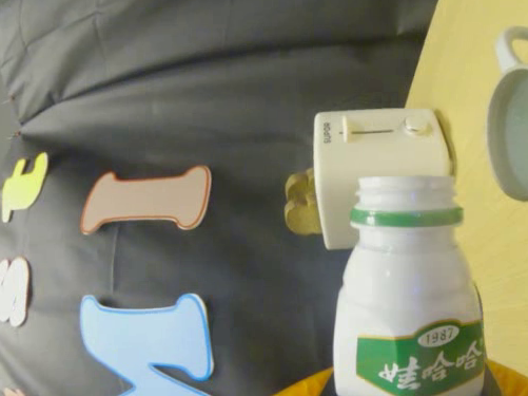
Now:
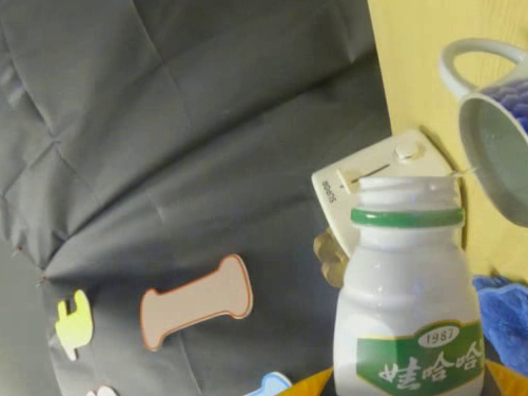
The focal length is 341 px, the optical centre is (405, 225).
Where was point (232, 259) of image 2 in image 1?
[201, 170]
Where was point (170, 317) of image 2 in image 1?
[116, 206]
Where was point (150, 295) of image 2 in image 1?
[107, 178]
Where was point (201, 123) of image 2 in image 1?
[236, 36]
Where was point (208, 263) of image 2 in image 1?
[177, 166]
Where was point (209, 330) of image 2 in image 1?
[148, 230]
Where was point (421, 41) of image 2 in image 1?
[474, 34]
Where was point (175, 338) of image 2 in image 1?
[112, 228]
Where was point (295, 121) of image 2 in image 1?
[321, 67]
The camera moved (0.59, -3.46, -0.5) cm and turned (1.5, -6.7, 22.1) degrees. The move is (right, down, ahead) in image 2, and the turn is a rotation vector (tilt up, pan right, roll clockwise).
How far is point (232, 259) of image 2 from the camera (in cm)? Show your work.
In image 1: (201, 170)
Lens distortion: too large to triangulate
Estimated depth ≈ 63.6 cm
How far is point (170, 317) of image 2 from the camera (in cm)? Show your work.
In image 1: (116, 206)
Lens distortion: too large to triangulate
Estimated depth ≈ 57.0 cm
